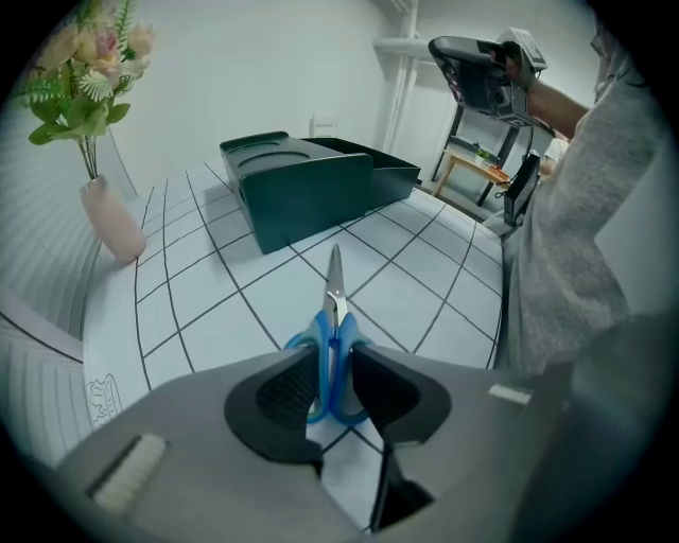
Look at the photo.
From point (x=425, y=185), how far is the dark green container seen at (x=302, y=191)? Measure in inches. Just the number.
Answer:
123.1
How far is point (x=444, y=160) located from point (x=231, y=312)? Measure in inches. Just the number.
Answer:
127.7
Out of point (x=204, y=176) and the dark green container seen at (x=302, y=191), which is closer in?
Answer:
dark green container seen at (x=302, y=191)
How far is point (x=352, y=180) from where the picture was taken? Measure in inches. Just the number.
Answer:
6.4
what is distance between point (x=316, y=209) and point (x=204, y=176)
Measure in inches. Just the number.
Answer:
14.9
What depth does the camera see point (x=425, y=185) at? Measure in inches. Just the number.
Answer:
94.7
